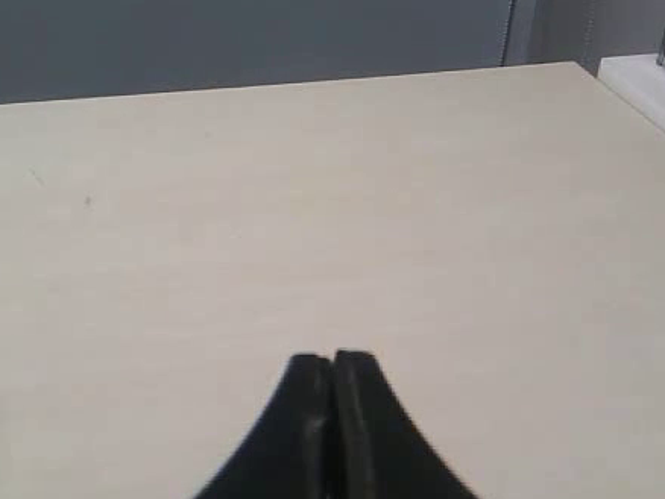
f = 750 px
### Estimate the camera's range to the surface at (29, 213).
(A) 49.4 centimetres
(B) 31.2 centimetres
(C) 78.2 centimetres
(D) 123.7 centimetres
(A)

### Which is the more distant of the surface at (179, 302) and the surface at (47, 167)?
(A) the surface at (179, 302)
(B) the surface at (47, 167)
(B)

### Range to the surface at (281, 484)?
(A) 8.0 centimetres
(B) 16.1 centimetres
(A)

